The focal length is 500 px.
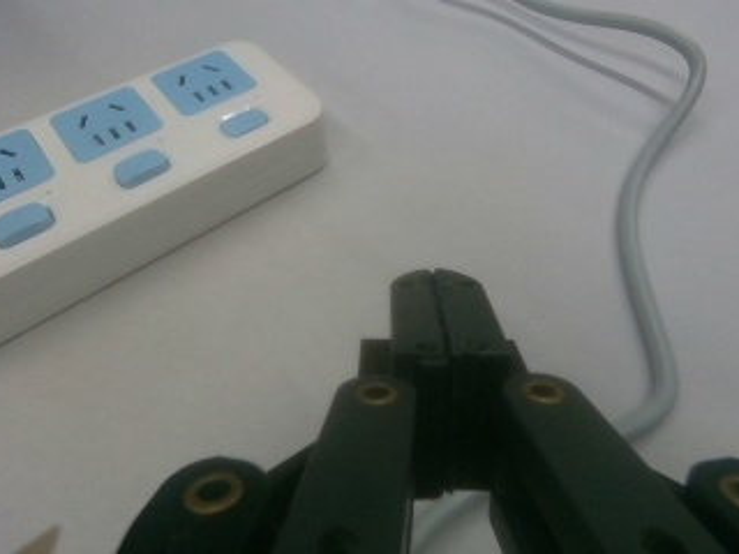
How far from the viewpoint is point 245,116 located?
20.0 centimetres

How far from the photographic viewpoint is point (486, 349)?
8.2 centimetres

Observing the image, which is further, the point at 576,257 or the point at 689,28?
the point at 689,28

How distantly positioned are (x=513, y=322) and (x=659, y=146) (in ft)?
0.382

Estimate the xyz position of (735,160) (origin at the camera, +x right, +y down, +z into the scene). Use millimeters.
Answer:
(170, -54, 225)

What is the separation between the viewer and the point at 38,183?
181mm

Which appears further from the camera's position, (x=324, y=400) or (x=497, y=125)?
(x=497, y=125)

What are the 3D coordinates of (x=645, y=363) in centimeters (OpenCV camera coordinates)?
(9.7, 3.0, 17.1)

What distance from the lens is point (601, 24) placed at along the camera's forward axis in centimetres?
26.1

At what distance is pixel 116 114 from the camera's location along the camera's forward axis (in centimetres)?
20.1

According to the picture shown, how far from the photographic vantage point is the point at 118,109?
7.96 inches

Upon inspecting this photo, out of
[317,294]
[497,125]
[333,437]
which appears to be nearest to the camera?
[333,437]

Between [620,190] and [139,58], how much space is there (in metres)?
0.252

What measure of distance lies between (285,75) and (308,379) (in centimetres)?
13.0

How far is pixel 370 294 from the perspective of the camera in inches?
7.44

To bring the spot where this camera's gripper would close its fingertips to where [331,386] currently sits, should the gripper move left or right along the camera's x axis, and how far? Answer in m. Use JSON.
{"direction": "left", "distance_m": 0.026}

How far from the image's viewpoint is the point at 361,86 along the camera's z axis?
0.257m

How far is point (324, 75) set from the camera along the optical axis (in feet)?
0.863

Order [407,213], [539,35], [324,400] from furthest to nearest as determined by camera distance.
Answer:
1. [539,35]
2. [407,213]
3. [324,400]

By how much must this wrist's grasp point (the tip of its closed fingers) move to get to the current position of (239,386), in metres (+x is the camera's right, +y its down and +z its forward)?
(-0.056, 0.030, 0.058)

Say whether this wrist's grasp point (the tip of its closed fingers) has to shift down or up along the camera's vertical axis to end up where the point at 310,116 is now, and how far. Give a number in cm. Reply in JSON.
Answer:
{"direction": "up", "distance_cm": 7.1}

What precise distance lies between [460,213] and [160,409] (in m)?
0.135

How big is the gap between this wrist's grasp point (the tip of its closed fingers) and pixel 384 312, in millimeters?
73

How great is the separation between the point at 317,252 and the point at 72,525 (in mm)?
117

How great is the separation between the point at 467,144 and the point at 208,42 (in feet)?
0.516

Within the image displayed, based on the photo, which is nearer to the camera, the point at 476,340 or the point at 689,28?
the point at 476,340

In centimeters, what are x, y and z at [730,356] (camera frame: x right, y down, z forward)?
(12.8, 2.8, 17.2)
